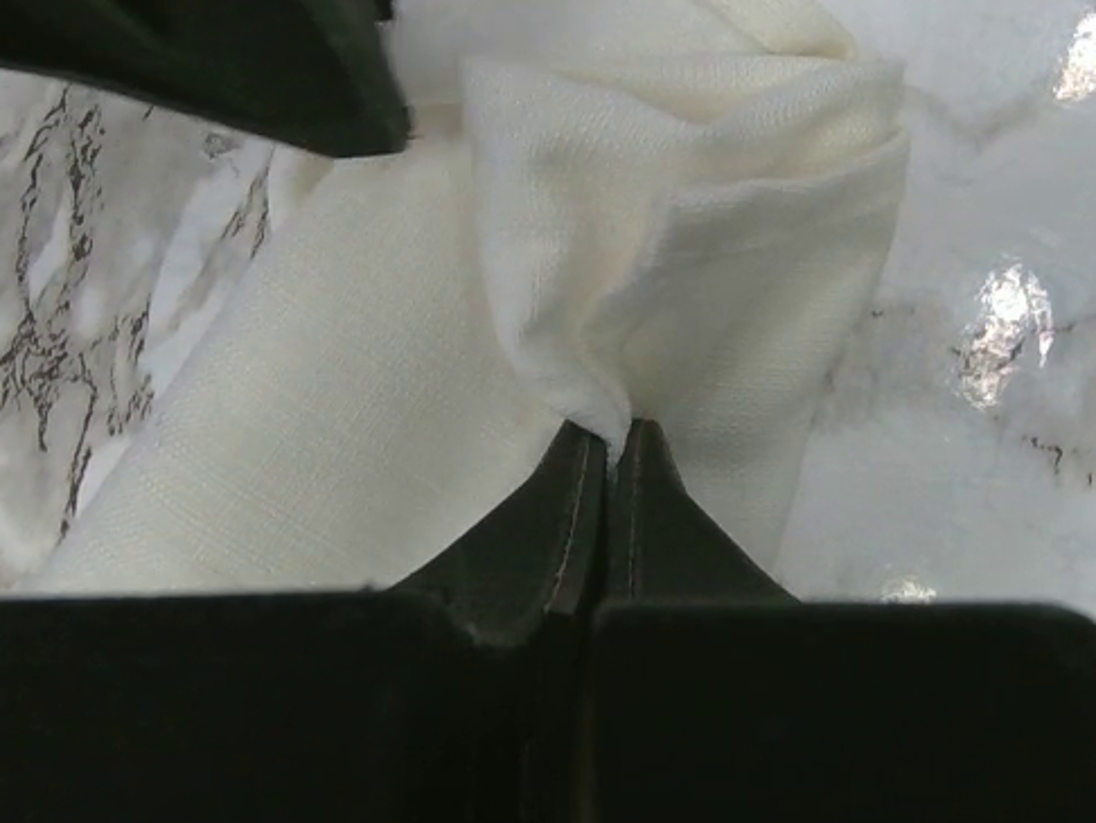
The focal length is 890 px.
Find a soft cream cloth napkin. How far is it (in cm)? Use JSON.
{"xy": [637, 213], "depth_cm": 13.6}
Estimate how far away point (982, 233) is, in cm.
16.1
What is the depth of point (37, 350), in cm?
16.8
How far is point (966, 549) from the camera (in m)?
0.157
